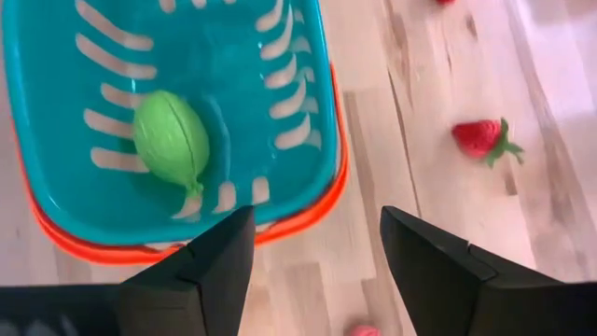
Depth of the green fruit at pixel column 172, row 138 from the viewer? Answer in a sentence.

I'd say 8 inches.

Answer this for the image: the point at column 314, row 175 closer to the camera than the point at column 394, row 128? True or false?

True

What's the distance between the point at column 59, row 202 and the green fruit at pixel column 172, row 138? Tell me briefly.

Somewhere around 3 inches.

Nearer to camera: the point at column 462, row 23, or the point at column 59, row 202? Tell me briefly.

Going with the point at column 59, row 202.

Where along the depth axis is the point at column 526, row 201, counting from the camera? Tell me briefly.

Close to 10 inches.

